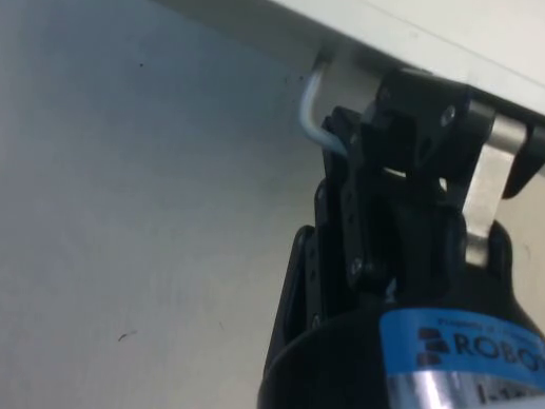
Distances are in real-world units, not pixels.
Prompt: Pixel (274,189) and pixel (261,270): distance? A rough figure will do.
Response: roughly 0.07 m

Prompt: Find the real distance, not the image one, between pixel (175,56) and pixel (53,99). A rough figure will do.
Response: roughly 0.10 m

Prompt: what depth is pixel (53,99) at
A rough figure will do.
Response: roughly 0.51 m

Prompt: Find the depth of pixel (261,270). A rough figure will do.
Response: roughly 0.53 m

